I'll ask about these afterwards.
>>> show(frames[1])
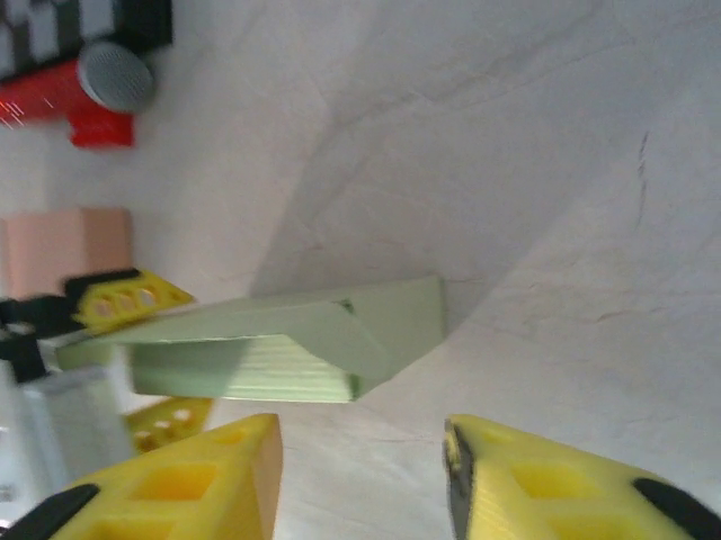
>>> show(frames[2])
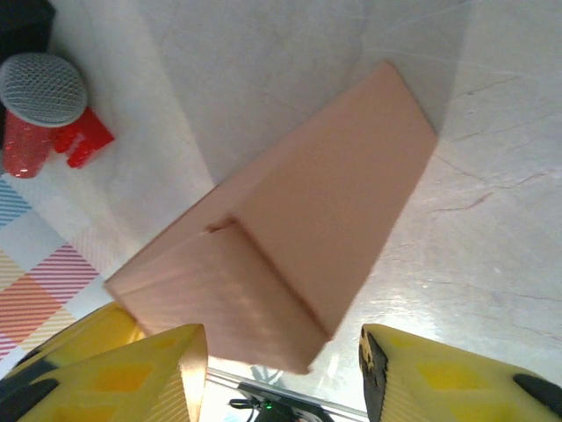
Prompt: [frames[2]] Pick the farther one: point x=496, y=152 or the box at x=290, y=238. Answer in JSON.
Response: {"result": "point x=496, y=152"}

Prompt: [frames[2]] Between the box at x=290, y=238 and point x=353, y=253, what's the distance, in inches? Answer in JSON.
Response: {"result_in": 0.9}

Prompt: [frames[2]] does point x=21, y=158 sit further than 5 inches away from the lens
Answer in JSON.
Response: {"result": true}

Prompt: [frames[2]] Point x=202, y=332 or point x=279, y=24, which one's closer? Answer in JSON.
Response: {"result": "point x=202, y=332"}

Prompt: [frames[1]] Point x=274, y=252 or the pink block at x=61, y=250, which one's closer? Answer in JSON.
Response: {"result": "point x=274, y=252"}

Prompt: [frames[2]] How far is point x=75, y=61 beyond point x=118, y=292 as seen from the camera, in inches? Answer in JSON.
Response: {"result_in": 3.1}

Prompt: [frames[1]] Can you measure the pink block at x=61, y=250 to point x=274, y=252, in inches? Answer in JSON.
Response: {"result_in": 8.3}

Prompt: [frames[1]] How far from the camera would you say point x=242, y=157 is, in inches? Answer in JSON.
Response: {"result_in": 12.9}

